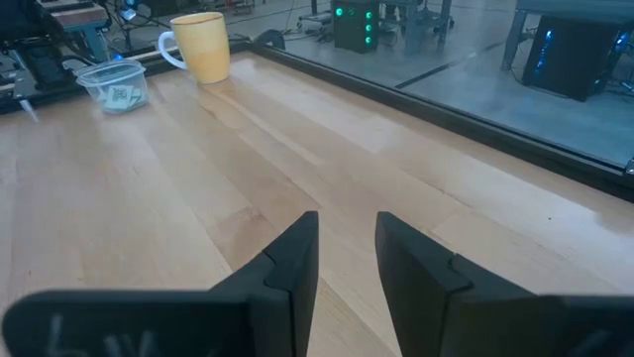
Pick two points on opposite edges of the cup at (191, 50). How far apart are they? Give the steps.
True span ≈ 11.7 cm
Edges: (161, 55), (228, 44)
Span in pixels = √((228 - 161)² + (55 - 44)²) = 68 px
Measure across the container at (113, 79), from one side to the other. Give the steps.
True span ≈ 8.3 cm
Edges: (107, 61), (119, 112)
Span in pixels = √((119 - 107)² + (112 - 61)²) = 52 px
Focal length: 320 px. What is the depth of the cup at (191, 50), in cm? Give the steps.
Distance = focal length · true span / span in pixels = 320 · 11.7 / 68 = 55.1 cm
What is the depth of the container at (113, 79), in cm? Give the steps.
Distance = focal length · true span / span in pixels = 320 · 8.3 / 52 = 51.1 cm
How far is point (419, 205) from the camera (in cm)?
28.7
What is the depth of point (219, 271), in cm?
24.6
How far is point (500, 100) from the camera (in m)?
2.406
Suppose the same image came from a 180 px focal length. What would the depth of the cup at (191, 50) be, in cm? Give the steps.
Distance = focal length · true span / span in pixels = 180 · 11.7 / 68 = 31.0 cm
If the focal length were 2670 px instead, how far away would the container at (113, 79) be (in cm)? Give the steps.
Distance = focal length · true span / span in pixels = 2670 · 8.3 / 52 = 426.2 cm
